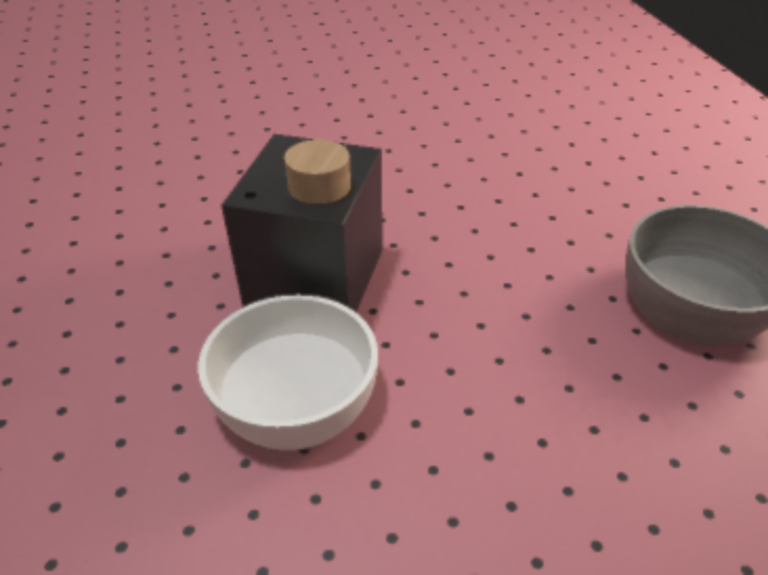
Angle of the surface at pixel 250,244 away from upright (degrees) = 0
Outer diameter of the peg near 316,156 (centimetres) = 3
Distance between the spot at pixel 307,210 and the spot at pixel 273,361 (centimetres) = 8
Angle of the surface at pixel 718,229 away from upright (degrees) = 7
